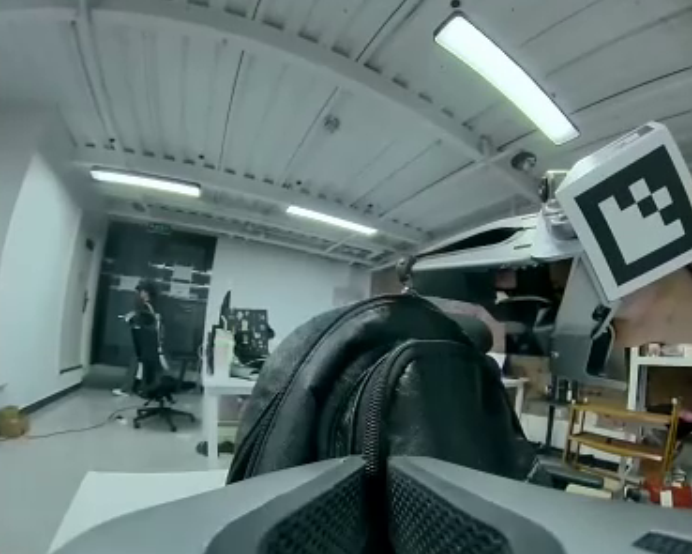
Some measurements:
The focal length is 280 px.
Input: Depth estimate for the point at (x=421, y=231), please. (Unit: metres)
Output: about 4.438 m
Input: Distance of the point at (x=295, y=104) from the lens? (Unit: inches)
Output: about 88.2 in
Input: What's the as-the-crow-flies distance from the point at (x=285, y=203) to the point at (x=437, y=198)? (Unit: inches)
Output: about 74.1 in
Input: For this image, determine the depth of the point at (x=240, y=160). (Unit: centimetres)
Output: about 304.9 cm
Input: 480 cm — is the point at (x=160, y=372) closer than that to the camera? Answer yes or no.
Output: yes
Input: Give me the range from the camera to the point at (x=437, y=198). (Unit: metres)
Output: about 3.421 m
